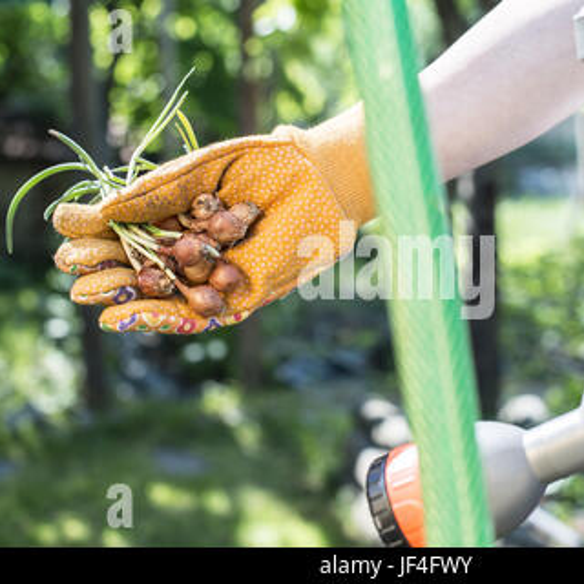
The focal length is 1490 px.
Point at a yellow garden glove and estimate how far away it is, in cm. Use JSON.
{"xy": [236, 176], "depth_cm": 97.4}
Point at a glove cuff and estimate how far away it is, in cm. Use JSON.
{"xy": [340, 159], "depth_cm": 95.6}
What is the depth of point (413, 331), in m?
0.711
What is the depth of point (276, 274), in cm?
97.6
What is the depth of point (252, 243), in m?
0.977
